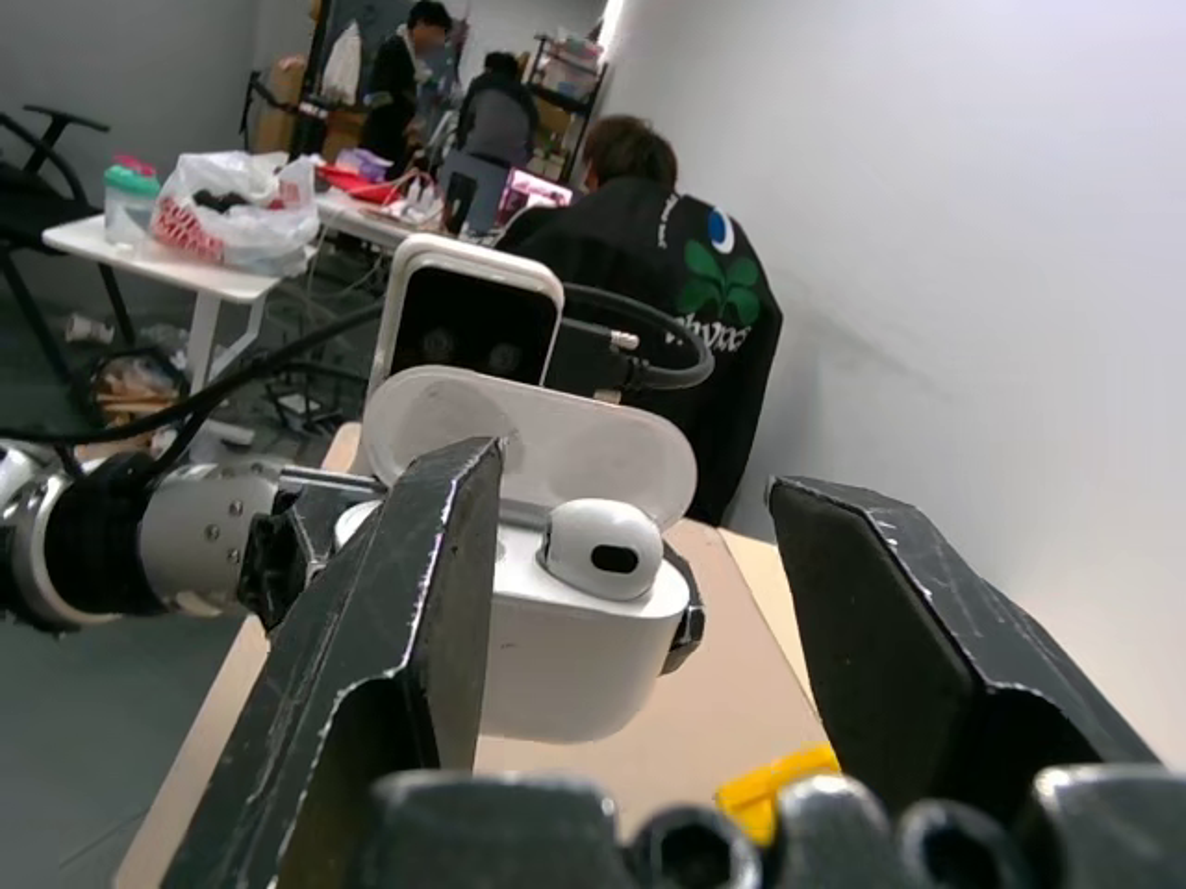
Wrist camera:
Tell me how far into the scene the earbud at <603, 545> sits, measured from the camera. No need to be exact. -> 14cm
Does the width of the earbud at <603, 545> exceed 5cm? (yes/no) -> no
